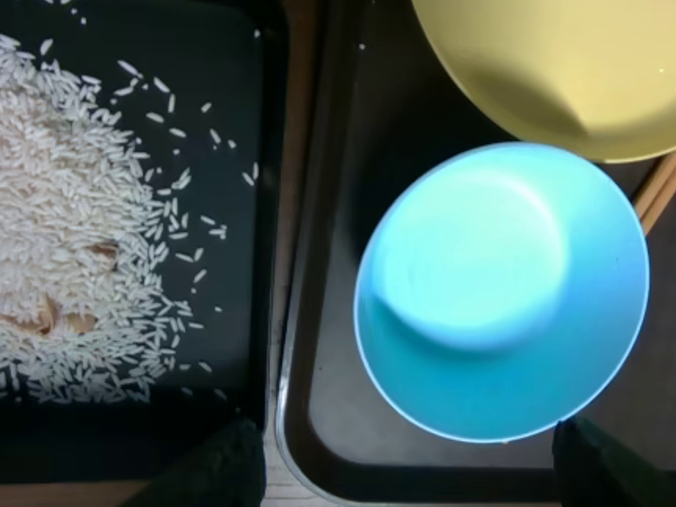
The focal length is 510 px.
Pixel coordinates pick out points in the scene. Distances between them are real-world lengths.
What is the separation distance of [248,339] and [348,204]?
7.5 cm

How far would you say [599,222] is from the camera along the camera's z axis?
199 mm

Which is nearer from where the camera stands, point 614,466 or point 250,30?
point 614,466

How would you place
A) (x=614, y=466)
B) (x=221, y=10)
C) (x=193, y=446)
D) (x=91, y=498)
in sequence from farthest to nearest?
(x=91, y=498)
(x=193, y=446)
(x=221, y=10)
(x=614, y=466)

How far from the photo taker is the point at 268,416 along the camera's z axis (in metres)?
0.24

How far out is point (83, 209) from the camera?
212 mm

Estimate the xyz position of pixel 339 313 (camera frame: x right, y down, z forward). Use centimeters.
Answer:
(0.2, 2.7, 23.4)

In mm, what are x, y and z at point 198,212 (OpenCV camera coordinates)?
(-56, -17, 218)

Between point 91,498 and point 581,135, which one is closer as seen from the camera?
point 581,135

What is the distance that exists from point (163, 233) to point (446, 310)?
4.99 inches

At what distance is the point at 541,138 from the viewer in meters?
0.21

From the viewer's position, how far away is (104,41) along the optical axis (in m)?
0.20

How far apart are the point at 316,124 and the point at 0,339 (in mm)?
154

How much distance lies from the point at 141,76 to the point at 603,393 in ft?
0.86

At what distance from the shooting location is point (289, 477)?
0.828 ft

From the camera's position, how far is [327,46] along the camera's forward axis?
0.20m

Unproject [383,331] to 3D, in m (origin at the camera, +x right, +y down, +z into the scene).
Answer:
(0.021, 0.035, 0.225)

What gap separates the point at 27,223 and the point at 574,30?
0.775ft

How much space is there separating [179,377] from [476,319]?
0.14 m

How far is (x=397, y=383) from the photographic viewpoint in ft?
0.68

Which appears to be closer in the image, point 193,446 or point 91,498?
point 193,446

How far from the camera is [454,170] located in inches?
7.82

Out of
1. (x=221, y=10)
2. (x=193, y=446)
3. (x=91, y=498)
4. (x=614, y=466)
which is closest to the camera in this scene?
(x=614, y=466)
